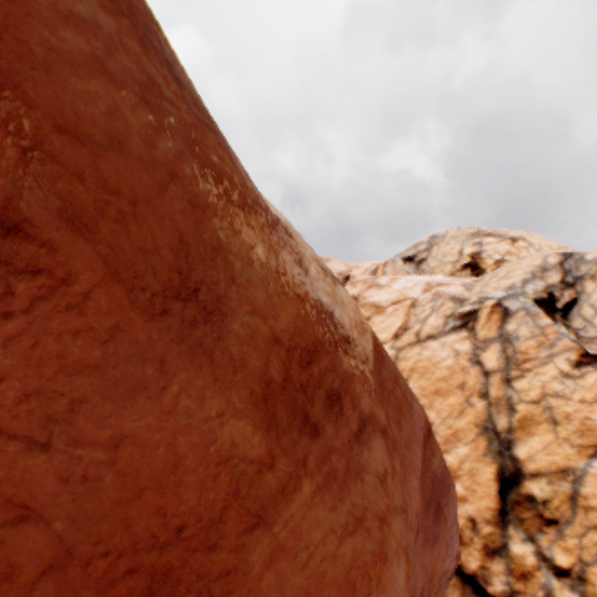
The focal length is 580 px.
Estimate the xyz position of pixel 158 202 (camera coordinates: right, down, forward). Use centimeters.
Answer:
(-53, -35, 220)

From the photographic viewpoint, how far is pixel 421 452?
13.1 feet

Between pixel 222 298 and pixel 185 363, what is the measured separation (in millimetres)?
377

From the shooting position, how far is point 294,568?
7.35 feet

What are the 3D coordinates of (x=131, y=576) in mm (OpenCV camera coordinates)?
(-569, 946, 1835)

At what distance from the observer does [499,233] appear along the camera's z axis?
72490 mm

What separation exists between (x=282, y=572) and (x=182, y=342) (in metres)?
1.02

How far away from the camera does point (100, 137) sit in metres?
2.08

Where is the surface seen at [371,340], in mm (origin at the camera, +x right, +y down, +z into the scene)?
(444, 282, 3671)

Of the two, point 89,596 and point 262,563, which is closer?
point 89,596

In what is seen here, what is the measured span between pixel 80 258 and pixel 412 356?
22.8 m

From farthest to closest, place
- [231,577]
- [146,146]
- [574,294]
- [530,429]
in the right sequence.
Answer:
1. [574,294]
2. [530,429]
3. [146,146]
4. [231,577]

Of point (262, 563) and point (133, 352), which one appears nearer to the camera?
point (133, 352)

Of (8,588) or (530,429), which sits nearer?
(8,588)

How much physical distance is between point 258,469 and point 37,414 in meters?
0.85

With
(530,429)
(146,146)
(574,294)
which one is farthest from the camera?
(574,294)

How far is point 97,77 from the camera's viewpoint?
2.18 metres

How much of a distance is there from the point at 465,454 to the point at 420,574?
18439 mm

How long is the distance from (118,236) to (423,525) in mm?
3203

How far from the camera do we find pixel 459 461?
21.3 meters

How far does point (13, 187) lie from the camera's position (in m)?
1.71

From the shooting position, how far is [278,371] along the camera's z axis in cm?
244

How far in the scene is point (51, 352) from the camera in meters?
1.73
